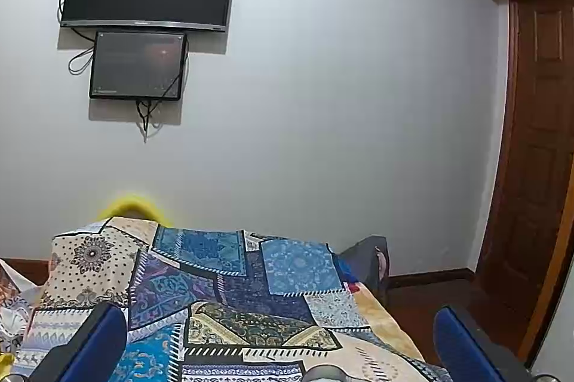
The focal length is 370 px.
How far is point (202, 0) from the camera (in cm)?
135.9
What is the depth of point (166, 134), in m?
1.527
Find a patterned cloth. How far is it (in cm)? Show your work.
Pixel: (297, 268)
Edge pixels: (265, 268), (334, 263)
Span in pixels = √((334 - 265)² + (268 - 263)²) = 69 px
Physical span ≈ 18.8 cm
Depth = focal length × physical span / span in pixels = 370 × 18.8 / 69 = 100.8 cm
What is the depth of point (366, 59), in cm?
169.6
